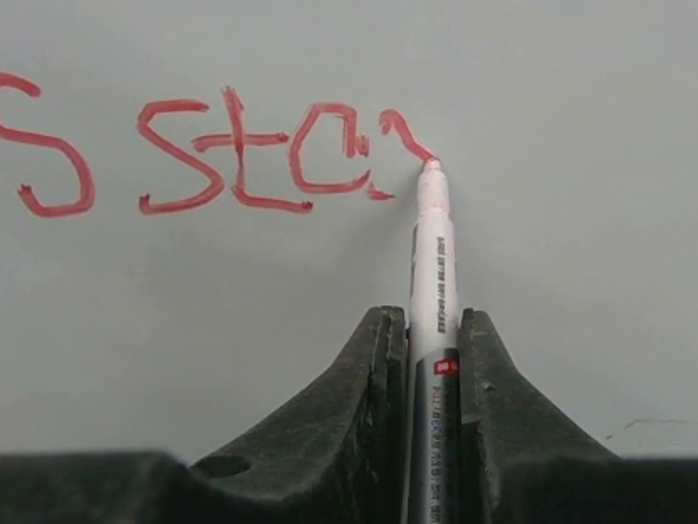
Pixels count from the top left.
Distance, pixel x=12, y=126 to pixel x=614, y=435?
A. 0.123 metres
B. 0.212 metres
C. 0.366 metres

B.

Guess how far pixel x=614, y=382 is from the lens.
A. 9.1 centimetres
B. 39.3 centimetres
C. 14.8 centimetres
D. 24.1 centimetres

D.

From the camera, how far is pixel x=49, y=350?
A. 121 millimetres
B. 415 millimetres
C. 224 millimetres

C.

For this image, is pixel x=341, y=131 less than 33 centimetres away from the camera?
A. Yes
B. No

A.

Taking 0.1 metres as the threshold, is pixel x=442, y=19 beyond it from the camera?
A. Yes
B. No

A.

